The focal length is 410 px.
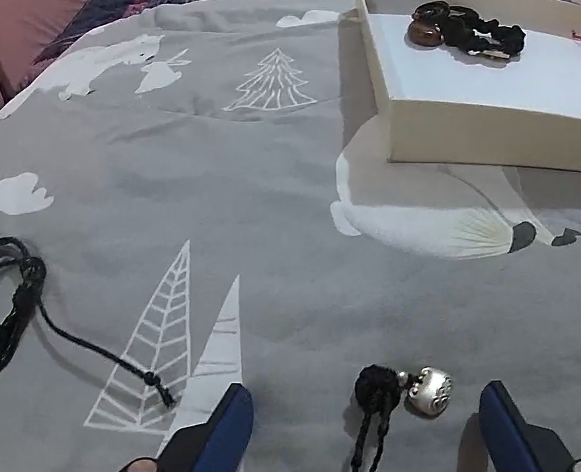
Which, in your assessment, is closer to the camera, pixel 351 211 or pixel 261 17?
pixel 351 211

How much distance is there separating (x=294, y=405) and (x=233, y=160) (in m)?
0.121

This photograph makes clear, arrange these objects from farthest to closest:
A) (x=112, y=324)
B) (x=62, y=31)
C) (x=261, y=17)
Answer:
1. (x=62, y=31)
2. (x=261, y=17)
3. (x=112, y=324)

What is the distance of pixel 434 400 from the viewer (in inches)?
4.39

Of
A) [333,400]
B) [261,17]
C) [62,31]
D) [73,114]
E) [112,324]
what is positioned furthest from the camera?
[62,31]

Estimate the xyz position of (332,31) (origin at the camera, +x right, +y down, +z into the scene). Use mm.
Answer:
(26, -161, 292)

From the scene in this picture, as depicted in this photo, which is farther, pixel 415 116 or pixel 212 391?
pixel 415 116

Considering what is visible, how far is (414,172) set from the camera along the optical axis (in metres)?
0.178

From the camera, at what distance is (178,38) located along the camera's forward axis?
32.2 cm

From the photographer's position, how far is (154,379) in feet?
0.396

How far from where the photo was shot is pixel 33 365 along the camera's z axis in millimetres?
135

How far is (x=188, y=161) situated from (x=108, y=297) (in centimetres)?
8.0

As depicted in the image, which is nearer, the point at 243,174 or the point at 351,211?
the point at 351,211

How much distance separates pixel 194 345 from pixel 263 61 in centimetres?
20.5

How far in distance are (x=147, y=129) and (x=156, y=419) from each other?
16.8 centimetres

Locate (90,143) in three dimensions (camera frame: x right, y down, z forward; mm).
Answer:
(-125, -59, 228)

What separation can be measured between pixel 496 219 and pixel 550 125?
0.054m

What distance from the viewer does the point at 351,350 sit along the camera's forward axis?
127 mm

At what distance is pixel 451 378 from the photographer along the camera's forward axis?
116 millimetres

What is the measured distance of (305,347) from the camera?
13.0cm

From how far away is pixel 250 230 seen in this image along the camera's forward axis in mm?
165

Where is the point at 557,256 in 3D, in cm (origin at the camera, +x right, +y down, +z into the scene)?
(10.8, 0.6, 14.1)

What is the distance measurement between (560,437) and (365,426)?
0.065m
